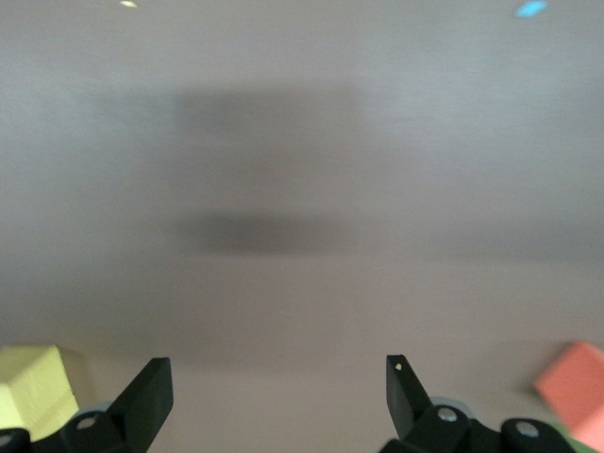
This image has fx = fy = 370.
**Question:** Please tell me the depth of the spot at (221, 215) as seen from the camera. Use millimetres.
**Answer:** 318 mm

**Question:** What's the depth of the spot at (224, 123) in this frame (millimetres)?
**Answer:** 292 mm

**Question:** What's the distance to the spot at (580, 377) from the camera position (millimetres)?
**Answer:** 299 mm

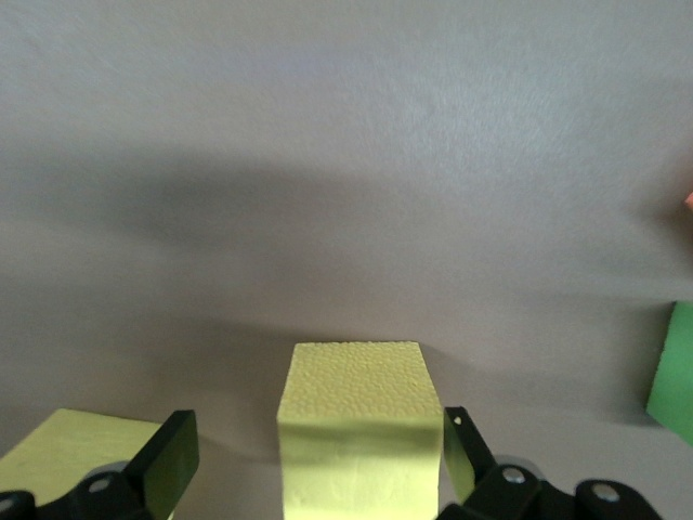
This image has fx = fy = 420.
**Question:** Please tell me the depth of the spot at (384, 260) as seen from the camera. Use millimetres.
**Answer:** 188 mm

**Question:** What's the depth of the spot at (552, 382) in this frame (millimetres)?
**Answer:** 202 mm

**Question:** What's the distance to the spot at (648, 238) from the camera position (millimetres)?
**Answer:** 184 mm

